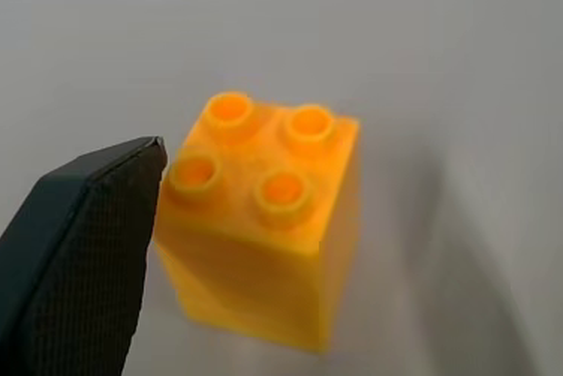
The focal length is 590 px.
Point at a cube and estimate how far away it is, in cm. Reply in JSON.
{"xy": [265, 217], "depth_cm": 10.3}
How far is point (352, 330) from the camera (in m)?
0.128
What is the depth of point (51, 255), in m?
0.062
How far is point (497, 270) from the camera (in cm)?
13.4
